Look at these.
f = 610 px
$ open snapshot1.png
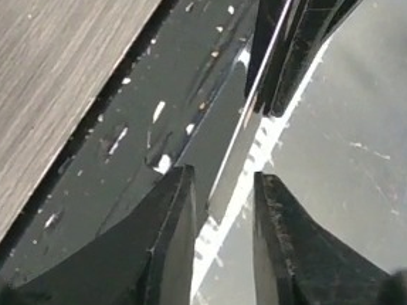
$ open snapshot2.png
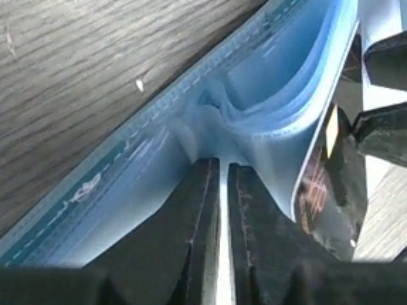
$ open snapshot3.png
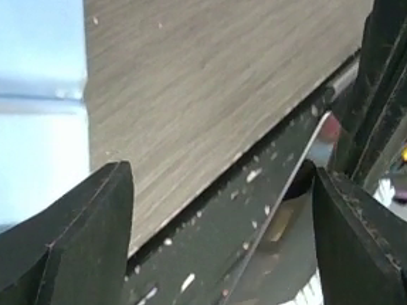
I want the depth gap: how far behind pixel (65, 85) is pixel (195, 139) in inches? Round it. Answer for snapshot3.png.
3 in.
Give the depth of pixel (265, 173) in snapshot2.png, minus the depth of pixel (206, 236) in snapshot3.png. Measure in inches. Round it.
-10 in.
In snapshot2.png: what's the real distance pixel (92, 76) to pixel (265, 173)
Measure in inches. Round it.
2 in.
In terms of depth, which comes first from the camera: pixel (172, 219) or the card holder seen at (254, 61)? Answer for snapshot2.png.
Pixel (172, 219).
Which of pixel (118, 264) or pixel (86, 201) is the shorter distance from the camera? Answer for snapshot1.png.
Pixel (118, 264).
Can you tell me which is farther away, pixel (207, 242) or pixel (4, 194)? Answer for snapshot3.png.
Pixel (207, 242).
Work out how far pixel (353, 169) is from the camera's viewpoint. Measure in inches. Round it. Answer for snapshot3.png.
7 in.
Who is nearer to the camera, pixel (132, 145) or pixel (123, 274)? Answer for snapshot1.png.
Pixel (123, 274).
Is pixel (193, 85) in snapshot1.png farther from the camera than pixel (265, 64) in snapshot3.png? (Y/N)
N.
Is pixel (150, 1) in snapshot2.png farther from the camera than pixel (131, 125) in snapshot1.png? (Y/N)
N.
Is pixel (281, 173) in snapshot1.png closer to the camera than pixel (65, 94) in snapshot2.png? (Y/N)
N.
